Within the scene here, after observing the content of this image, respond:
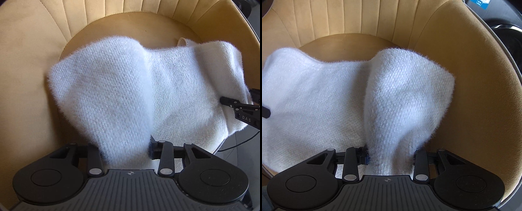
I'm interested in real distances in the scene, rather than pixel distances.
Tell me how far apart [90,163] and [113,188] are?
0.028 meters

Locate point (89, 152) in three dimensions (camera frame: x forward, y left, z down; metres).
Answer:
(0.084, 0.031, 0.034)

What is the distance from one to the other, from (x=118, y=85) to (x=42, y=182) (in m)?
0.086

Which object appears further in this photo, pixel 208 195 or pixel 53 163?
pixel 53 163

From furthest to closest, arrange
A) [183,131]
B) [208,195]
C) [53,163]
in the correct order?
1. [183,131]
2. [53,163]
3. [208,195]

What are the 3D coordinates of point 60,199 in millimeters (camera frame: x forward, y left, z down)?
(35, 30, 40)

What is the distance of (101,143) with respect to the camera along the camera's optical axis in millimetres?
88

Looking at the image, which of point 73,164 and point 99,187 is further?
point 73,164

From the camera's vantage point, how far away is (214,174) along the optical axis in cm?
4.8

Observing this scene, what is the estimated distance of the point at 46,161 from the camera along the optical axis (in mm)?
59

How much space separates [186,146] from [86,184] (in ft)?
0.264

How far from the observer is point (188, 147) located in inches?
3.49

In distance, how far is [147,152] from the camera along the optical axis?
100 millimetres

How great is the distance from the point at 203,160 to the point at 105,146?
7.2 cm

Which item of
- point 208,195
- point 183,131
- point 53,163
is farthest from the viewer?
point 183,131

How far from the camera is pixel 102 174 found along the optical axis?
60 mm

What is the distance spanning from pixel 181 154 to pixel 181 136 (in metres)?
0.058

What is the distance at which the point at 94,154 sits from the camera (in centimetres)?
8.2

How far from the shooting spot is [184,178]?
0.051 metres

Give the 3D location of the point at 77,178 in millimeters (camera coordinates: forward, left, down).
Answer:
(51, 28, 37)

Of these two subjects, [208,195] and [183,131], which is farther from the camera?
[183,131]

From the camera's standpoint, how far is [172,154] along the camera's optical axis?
0.264 ft
